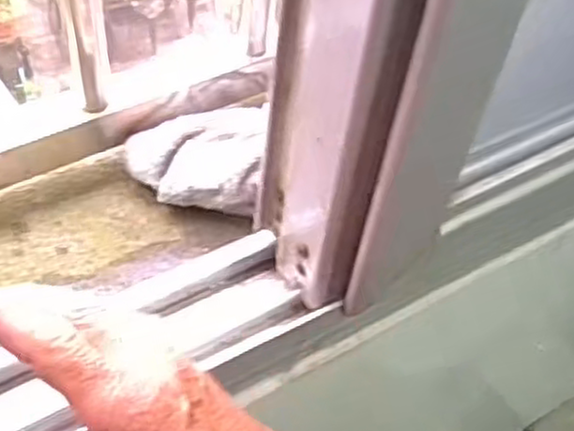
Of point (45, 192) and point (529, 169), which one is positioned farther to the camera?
point (45, 192)

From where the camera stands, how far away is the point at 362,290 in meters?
0.351

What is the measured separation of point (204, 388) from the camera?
26.7 cm

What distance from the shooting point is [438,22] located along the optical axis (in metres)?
0.240

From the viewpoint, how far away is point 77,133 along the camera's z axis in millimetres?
488

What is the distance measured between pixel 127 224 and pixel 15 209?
0.072 m

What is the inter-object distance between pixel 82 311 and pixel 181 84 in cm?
26.1

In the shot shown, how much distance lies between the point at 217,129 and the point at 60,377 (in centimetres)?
21.9

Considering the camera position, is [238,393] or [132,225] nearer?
[238,393]

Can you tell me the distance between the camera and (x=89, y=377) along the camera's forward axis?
24.4 cm

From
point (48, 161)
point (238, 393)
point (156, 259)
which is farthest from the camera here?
point (48, 161)

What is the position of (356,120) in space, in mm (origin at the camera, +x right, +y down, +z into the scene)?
(26, -35, 279)

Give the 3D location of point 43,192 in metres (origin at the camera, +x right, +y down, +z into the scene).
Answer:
(-0.153, -0.014, 0.450)

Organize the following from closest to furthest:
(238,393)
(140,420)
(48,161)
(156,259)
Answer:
(140,420) < (238,393) < (156,259) < (48,161)

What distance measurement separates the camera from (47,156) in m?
0.478

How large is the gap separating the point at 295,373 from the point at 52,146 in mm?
228

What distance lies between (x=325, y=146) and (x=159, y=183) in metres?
0.164

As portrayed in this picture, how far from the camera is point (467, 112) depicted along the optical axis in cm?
29.7

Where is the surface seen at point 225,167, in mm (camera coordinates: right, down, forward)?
(-36, -28, 423)

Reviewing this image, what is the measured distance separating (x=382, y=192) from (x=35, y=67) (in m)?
0.277

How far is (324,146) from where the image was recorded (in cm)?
29.9

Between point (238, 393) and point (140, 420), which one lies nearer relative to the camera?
point (140, 420)

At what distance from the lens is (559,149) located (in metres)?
0.389
